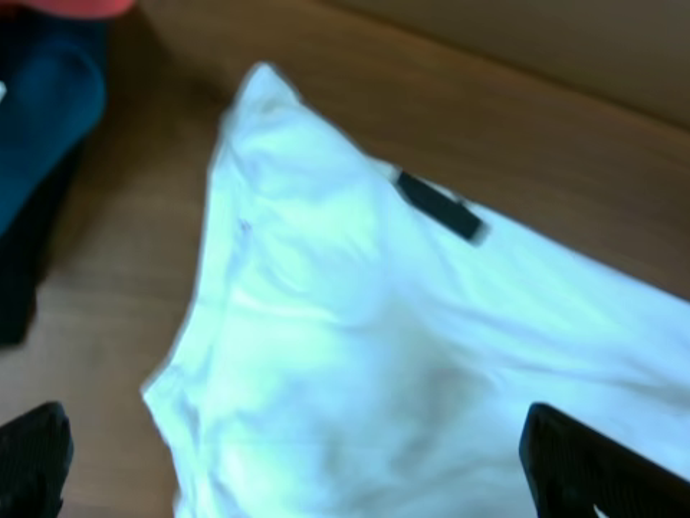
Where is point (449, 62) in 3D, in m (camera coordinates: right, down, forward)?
(0.085, -0.161, 0.392)

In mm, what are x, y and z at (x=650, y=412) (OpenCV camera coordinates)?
(262, 132, 426)

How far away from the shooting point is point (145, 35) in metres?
0.309

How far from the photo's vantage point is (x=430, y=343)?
36.0 centimetres

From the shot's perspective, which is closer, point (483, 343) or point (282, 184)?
point (282, 184)

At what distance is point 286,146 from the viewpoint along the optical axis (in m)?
0.336

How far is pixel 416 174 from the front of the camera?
0.371 metres

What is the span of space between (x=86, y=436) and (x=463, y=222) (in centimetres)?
30.8

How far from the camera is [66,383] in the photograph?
271 mm

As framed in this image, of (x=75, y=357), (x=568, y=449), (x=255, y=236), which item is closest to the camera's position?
(x=568, y=449)

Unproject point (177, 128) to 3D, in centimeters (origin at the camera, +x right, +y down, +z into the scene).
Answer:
(-11.5, -8.9, 31.1)

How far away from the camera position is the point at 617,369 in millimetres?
419

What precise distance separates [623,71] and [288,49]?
0.278 metres

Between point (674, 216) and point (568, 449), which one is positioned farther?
point (674, 216)

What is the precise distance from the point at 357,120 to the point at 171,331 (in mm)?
206

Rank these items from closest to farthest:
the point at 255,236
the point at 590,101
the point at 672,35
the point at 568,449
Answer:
the point at 568,449 < the point at 255,236 < the point at 672,35 < the point at 590,101

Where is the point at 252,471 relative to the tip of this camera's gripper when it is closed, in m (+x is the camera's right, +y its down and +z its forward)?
(-0.052, 0.107, 0.210)

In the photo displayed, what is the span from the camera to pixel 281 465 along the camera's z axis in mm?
312

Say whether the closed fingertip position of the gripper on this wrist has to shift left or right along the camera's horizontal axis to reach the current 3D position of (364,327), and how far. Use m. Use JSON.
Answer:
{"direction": "right", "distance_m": 0.024}

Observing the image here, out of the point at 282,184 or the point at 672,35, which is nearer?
the point at 282,184

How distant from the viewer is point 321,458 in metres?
0.322

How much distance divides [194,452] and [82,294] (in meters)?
0.125

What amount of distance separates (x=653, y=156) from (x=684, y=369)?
19.5cm

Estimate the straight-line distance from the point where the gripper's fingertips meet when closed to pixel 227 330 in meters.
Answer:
0.225

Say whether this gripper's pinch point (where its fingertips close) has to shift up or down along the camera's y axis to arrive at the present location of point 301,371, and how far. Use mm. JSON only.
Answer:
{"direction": "down", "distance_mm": 45}

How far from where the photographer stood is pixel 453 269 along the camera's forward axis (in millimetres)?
373

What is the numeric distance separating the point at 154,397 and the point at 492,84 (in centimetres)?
36.0
